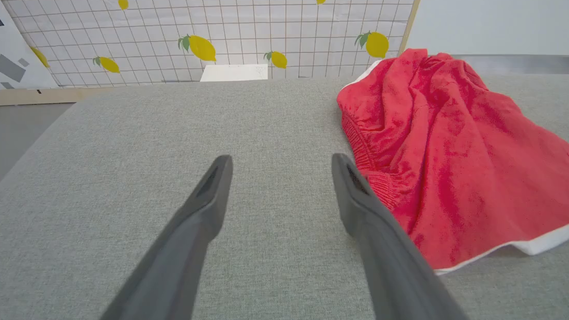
[request] Find the depth of the spot at pixel (x=408, y=115).
[a] 21.4 inches
[b] 10.0 inches
[c] 4.7 inches
[reply] b
[request] Is the spot at pixel (x=300, y=67) in front of the spot at pixel (x=461, y=267), as seen from the camera?
[a] Yes
[b] No
[reply] b
[request] What depth would a depth sensor at the camera report for the spot at pixel (x=464, y=66)?
[a] 22.6 inches
[b] 6.5 inches
[c] 12.1 inches
[reply] c
[request] How far is the spot at pixel (x=424, y=183) located from the spot at pixel (x=408, y=115)?
[a] 6.4 inches
[b] 1.5 inches
[c] 3.1 inches
[d] 13.2 inches
[reply] c
